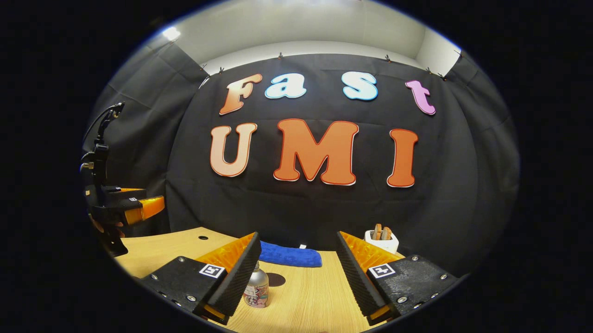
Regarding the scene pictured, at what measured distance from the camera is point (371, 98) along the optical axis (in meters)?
0.594

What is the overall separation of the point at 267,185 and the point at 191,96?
1.163 meters

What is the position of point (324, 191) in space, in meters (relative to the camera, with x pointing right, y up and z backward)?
(0.107, -0.098, -0.596)

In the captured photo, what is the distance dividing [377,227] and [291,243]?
397 mm

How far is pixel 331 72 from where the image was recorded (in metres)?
0.688

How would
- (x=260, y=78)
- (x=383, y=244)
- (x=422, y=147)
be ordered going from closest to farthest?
1. (x=383, y=244)
2. (x=422, y=147)
3. (x=260, y=78)

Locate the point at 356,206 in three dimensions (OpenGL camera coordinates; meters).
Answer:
(0.238, -0.170, -0.564)

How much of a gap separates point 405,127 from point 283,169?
1.991 feet

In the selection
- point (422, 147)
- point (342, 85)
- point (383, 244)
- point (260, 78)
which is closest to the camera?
point (383, 244)

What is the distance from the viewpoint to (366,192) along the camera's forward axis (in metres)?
0.555

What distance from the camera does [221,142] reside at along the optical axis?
732 millimetres

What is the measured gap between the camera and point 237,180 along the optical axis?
68.1 centimetres

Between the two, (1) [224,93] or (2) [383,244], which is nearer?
(2) [383,244]

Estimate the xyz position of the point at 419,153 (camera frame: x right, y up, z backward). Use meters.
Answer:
(0.542, 0.088, -0.496)

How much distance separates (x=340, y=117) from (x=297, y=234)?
0.637 metres

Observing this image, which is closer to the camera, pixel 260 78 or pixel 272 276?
pixel 272 276

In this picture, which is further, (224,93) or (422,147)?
(224,93)

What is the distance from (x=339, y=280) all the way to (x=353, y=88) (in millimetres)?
960

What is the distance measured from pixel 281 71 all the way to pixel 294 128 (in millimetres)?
547

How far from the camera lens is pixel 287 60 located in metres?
0.791

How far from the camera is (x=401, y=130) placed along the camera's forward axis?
20.79 inches

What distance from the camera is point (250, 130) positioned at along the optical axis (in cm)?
70.4

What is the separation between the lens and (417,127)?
1.670 ft
